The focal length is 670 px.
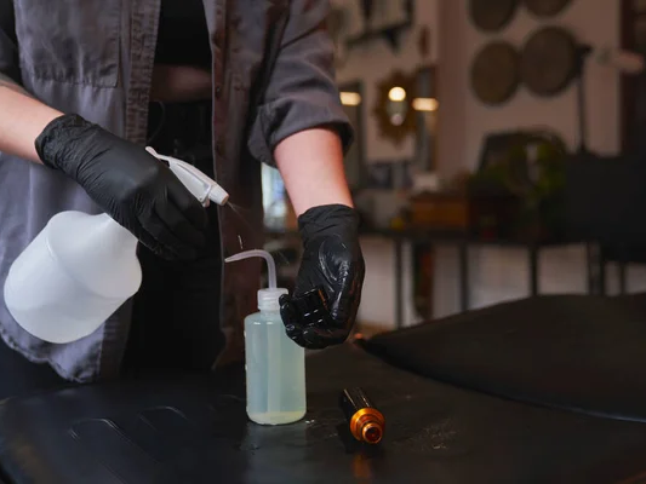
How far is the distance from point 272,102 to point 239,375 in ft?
1.15

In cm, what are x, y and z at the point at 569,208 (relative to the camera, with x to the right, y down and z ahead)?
(90, -12, 245)

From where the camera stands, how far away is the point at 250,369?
63cm

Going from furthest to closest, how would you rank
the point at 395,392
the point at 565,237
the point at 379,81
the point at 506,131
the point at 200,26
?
the point at 379,81
the point at 506,131
the point at 565,237
the point at 200,26
the point at 395,392

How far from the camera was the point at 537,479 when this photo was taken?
0.46 metres

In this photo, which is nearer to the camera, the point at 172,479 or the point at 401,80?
the point at 172,479

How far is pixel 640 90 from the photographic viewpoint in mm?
2827

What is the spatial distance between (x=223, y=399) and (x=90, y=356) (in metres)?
0.21

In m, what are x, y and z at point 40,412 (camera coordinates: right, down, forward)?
(-0.27, 0.16, 0.63)

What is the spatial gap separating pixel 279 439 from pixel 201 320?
0.35 metres

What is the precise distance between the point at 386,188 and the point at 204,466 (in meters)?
3.62

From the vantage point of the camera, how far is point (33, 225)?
2.52 ft

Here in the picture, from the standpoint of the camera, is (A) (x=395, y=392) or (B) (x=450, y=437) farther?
(A) (x=395, y=392)

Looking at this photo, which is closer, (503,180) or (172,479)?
(172,479)

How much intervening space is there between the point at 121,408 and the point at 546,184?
8.02 ft

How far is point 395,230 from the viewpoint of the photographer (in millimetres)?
3361

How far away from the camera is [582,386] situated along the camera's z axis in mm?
654

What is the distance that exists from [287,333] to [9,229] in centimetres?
41

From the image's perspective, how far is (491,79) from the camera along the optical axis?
3.44 m

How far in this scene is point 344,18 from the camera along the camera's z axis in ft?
14.2

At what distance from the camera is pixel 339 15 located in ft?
14.3

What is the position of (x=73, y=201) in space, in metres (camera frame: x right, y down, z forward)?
(-0.29, -0.05, 0.78)

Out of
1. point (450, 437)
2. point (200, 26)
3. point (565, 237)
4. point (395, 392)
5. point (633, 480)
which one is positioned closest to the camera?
point (633, 480)
